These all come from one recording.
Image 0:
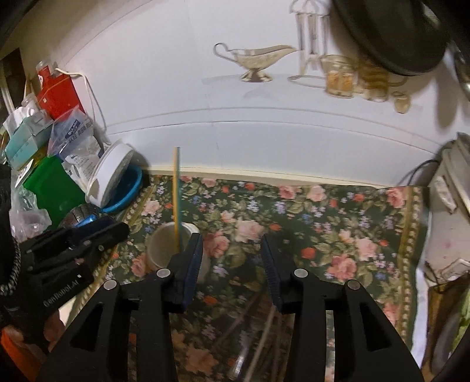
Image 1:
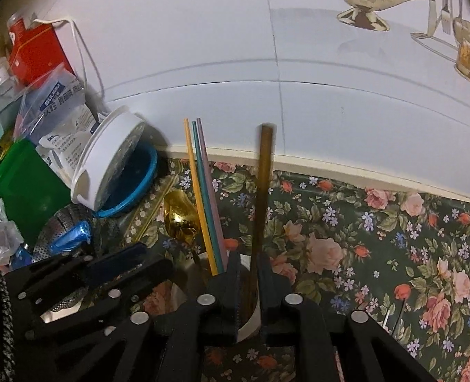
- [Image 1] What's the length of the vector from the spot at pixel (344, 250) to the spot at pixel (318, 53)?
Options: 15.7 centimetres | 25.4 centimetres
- 25.4 centimetres
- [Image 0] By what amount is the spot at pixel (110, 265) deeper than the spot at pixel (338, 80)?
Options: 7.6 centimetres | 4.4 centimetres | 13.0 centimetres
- 13.0 centimetres
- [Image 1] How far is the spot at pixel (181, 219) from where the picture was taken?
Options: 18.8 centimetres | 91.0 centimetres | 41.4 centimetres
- 18.8 centimetres
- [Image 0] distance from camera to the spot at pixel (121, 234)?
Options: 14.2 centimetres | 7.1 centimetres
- 14.2 centimetres
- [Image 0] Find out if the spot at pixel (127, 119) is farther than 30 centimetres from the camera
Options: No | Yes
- Yes
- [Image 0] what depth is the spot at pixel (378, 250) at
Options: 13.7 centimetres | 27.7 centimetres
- 27.7 centimetres
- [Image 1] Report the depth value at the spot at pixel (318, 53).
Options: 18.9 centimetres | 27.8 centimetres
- 18.9 centimetres
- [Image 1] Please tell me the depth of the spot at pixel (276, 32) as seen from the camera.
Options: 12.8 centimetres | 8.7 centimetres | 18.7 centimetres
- 18.7 centimetres
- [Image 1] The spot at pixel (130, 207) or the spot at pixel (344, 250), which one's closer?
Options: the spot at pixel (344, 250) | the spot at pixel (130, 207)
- the spot at pixel (344, 250)
